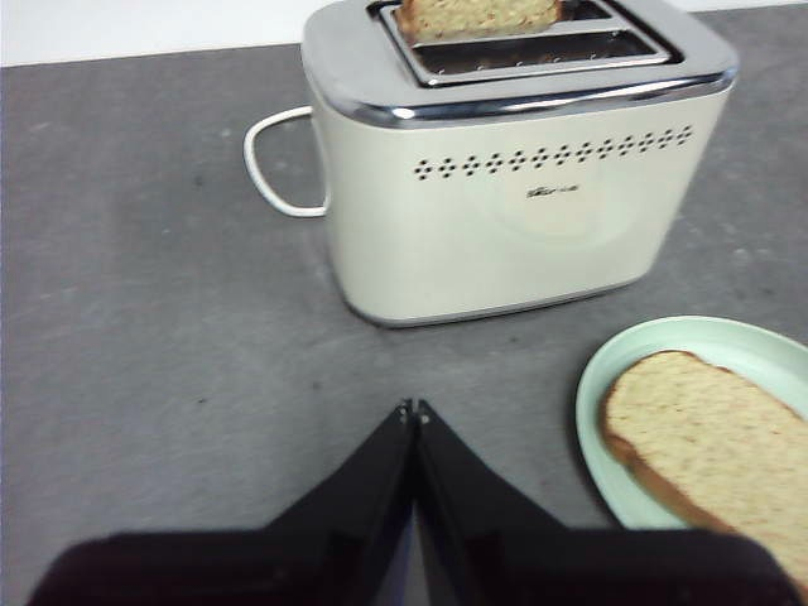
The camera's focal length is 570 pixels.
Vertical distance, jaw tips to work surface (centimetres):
21
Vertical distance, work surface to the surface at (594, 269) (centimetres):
5
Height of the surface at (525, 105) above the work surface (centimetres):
18
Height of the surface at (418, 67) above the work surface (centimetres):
18
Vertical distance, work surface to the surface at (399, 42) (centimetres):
18
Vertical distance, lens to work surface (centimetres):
33
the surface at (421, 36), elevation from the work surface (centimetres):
18
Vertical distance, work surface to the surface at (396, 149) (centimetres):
16
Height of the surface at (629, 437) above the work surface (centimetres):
3
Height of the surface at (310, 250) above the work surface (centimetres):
0
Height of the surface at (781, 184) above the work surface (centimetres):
0
